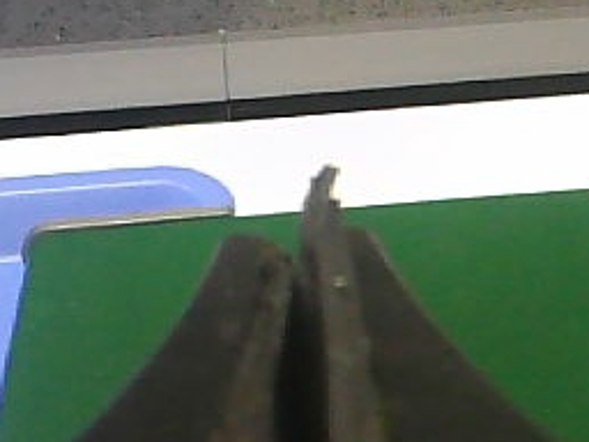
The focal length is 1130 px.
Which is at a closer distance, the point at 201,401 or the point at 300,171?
the point at 201,401

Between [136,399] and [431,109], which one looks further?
[431,109]

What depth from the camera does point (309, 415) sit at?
105mm

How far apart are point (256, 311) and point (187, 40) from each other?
1.662 ft

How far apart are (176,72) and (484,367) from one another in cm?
29.3

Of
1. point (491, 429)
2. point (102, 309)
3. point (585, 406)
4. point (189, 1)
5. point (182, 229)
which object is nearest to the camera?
point (491, 429)

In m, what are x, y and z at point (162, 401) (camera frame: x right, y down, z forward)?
(-0.009, 0.013, 0.084)

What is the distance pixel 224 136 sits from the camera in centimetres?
60.9

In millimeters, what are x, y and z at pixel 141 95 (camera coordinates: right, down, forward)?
(-84, -69, 619)

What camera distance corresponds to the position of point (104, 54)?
59.5cm

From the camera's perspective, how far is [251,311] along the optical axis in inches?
3.84

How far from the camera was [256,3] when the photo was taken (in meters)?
0.576

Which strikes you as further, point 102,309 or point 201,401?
point 102,309

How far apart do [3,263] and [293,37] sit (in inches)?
7.46

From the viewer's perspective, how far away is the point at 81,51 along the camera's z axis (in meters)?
0.592

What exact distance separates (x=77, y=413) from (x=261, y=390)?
0.287 m

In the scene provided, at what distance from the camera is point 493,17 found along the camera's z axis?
1.945ft

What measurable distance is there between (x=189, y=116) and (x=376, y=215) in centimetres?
21.9

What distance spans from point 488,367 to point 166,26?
285 millimetres

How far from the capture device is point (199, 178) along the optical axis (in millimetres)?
527

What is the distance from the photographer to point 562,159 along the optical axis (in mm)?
577

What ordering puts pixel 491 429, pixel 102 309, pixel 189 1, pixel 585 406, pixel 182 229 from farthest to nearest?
1. pixel 189 1
2. pixel 182 229
3. pixel 102 309
4. pixel 585 406
5. pixel 491 429

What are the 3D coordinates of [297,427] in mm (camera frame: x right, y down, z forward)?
(0, 19, 108)
